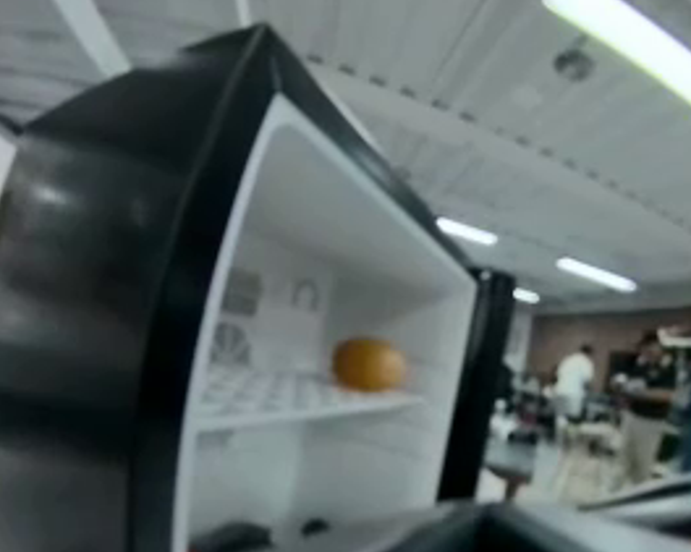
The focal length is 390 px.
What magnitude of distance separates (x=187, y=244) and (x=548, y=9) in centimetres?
222.4

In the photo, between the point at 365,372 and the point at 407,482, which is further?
the point at 407,482

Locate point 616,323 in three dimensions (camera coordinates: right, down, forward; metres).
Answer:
(3.246, 0.549, 3.985)

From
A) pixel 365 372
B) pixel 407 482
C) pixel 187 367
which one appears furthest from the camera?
pixel 407 482

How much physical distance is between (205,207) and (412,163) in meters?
3.77

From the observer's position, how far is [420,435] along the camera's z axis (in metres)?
0.47

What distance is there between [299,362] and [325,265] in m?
0.13

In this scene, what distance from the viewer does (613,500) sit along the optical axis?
0.18 m

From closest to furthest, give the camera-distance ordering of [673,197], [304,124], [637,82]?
[304,124]
[637,82]
[673,197]

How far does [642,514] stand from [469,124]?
3.06 metres

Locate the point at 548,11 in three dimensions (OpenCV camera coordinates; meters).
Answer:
(0.916, -1.379, 1.622)

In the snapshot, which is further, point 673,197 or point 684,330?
point 684,330

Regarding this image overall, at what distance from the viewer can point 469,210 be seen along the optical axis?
418.2cm

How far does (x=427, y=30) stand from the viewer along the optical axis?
209.6 centimetres

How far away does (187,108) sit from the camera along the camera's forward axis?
0.17 m

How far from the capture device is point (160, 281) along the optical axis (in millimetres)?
151

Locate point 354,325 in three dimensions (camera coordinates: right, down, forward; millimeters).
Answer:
(11, 68, 548)

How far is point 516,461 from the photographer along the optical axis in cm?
161.4

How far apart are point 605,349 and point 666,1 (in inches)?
155.65

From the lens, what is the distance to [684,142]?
196.5cm

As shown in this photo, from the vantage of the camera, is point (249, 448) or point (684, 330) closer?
point (249, 448)

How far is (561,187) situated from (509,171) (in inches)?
18.98

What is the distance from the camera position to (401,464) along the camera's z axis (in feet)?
1.55
